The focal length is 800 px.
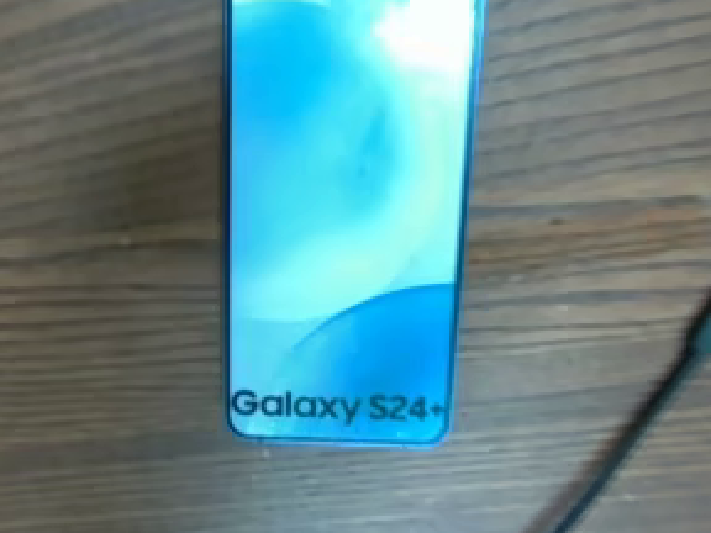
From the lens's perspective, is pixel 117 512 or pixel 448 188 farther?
pixel 117 512

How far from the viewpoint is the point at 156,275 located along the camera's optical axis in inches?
10.28

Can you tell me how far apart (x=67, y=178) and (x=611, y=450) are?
0.205m

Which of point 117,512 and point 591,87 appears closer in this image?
point 591,87

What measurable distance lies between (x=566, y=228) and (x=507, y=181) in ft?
0.083

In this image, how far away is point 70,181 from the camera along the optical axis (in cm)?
25.2

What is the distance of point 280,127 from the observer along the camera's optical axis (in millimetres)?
241

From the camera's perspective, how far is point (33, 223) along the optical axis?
0.255 m

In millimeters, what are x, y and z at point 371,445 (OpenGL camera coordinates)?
(5, -60, -271)

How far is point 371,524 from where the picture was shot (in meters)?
0.289

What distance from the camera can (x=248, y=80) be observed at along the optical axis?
23.7 centimetres

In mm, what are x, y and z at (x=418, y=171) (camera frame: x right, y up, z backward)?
(19, 29, -247)

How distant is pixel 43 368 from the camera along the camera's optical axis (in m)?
0.269

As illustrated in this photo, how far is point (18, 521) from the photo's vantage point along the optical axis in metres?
0.284

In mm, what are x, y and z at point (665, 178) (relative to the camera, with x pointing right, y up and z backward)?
(99, 28, -258)

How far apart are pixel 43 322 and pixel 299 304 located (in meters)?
0.086

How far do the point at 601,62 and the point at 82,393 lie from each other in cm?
20.1

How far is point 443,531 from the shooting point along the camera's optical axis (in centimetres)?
29.1

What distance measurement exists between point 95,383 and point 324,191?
104mm

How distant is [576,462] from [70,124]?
20.5cm

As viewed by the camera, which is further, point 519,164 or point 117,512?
point 117,512
